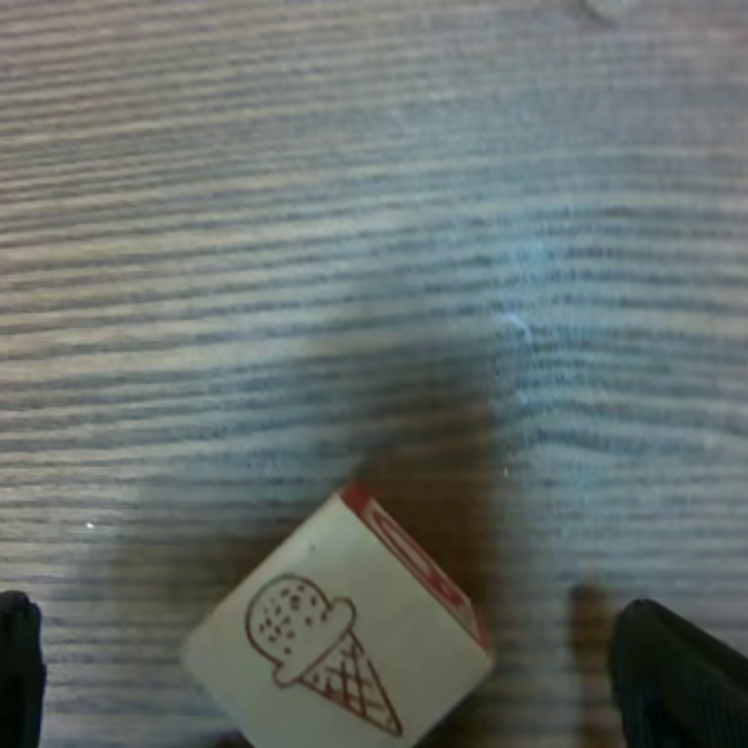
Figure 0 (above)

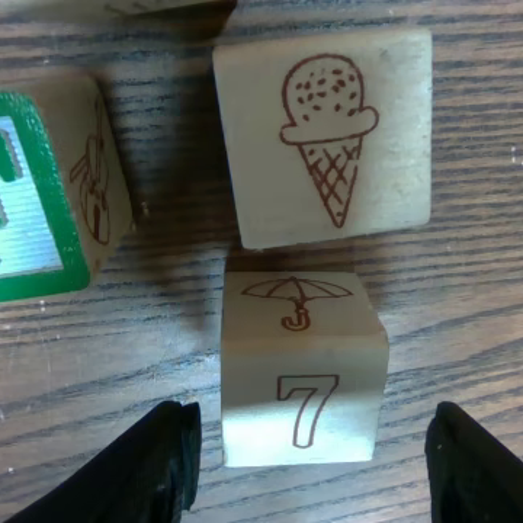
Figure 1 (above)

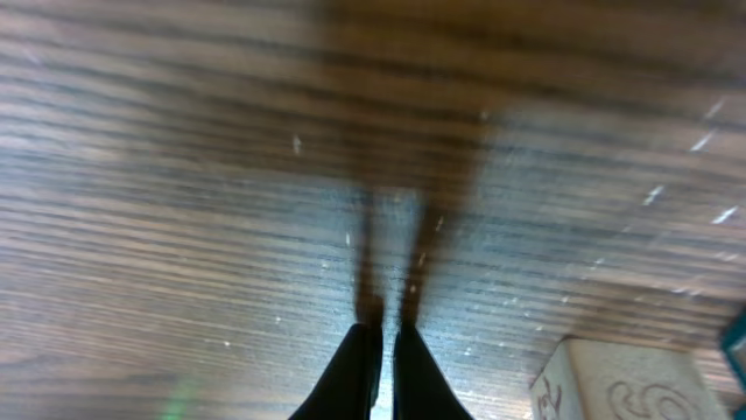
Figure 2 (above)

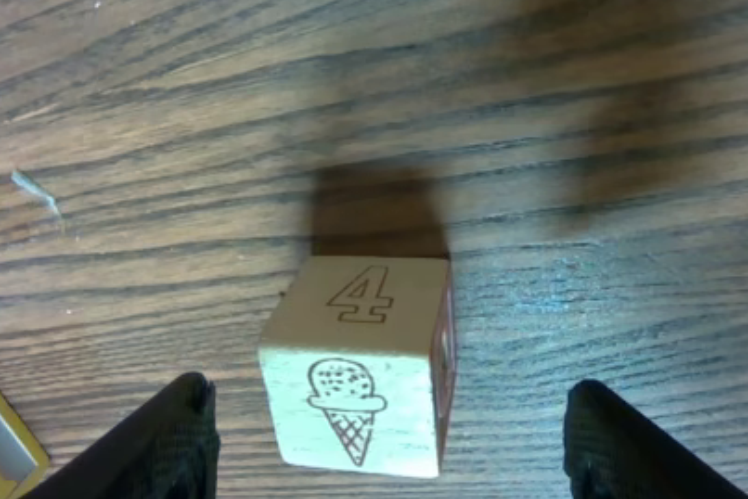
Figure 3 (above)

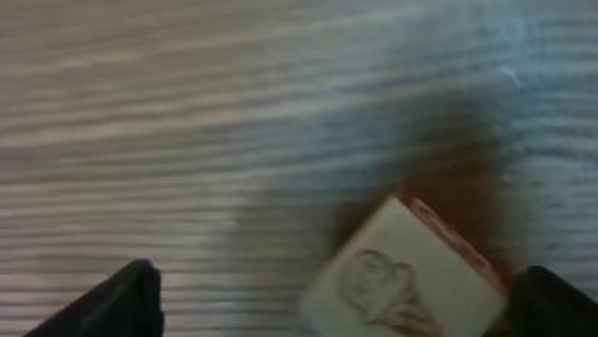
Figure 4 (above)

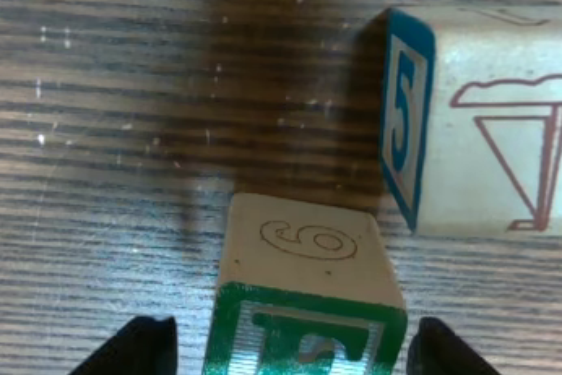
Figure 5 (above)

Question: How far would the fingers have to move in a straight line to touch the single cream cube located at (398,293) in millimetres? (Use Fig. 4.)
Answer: 10

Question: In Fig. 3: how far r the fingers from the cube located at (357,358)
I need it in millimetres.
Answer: 11

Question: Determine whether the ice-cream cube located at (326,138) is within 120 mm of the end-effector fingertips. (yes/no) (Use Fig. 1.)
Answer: yes

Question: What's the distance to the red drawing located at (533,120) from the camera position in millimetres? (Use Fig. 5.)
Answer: 69

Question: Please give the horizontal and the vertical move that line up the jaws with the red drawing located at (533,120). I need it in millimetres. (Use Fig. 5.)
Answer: right: 35 / up: 47

